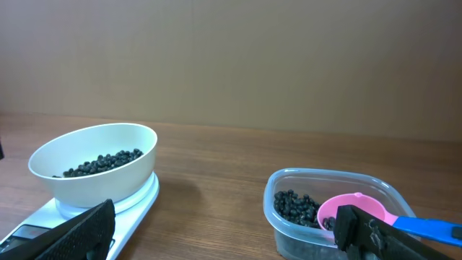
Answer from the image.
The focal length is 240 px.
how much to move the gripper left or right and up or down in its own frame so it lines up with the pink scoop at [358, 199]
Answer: Right 158 mm, down 126 mm
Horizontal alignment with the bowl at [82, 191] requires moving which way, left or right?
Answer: Left
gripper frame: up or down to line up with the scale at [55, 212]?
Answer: Down
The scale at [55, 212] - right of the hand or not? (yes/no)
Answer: No
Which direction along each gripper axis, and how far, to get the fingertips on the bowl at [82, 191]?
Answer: Left 176 mm, down 113 mm, forward 150 mm
